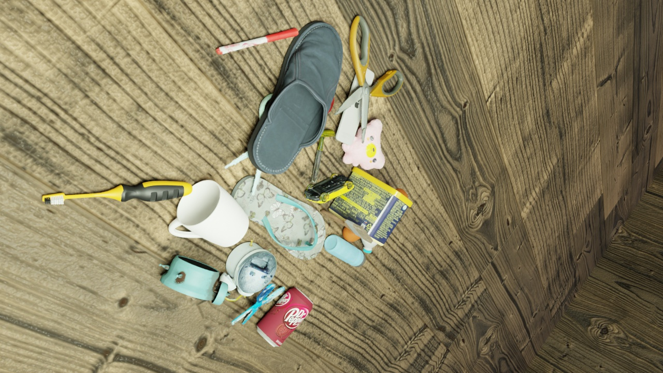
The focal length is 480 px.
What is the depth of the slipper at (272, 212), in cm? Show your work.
Opposite edges: (236, 182), (322, 248)
Physical size across the view ~ 20.0 cm
Apparent size = sqrt((322 - 236)**2 + (248 - 182)**2) = 108 px
Depth = focal length * physical size / apparent size = 480 * 20.0 / 108 = 88.9 cm
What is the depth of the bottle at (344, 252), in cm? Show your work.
Opposite edges: (325, 239), (364, 262)
Physical size across the view ~ 9.7 cm
Apparent size = sqrt((364 - 325)**2 + (262 - 239)**2) = 45 px
Depth = focal length * physical size / apparent size = 480 * 9.7 / 45 = 103.5 cm
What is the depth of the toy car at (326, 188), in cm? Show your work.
Opposite edges: (306, 199), (349, 179)
Physical size across the view ~ 9.1 cm
Apparent size = sqrt((349 - 306)**2 + (199 - 179)**2) = 47 px
Depth = focal length * physical size / apparent size = 480 * 9.1 / 47 = 92.9 cm
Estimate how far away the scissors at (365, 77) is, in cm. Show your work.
Opposite edges: (363, 18), (341, 143)
Physical size across the view ~ 23.4 cm
Apparent size = sqrt((363 - 341)**2 + (143 - 18)**2) = 127 px
Depth = focal length * physical size / apparent size = 480 * 23.4 / 127 = 88.4 cm
